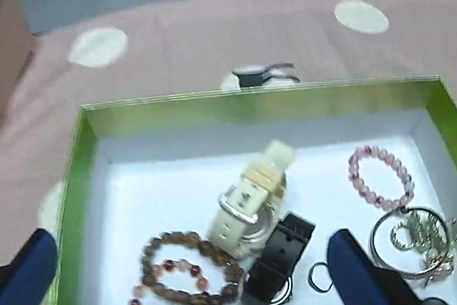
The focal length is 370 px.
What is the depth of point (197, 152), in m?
0.286
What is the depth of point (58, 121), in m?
0.339
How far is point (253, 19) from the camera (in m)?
0.409
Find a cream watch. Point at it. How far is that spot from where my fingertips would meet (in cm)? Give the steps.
Where the fingertips would meet: pixel (189, 226), depth: about 13.1 cm
Cream watch: pixel (248, 214), depth: about 20.1 cm
Forward = object depth - fingertip depth = 20.1 - 13.1 = 7.0 cm
Right of the fingertips: about 3.3 cm
Down from the fingertips: about 1.2 cm
Distance = sqrt(forward^2 + right^2 + down^2) = sqrt(7.0^2 + 3.3^2 + 1.2^2) = 7.8 cm
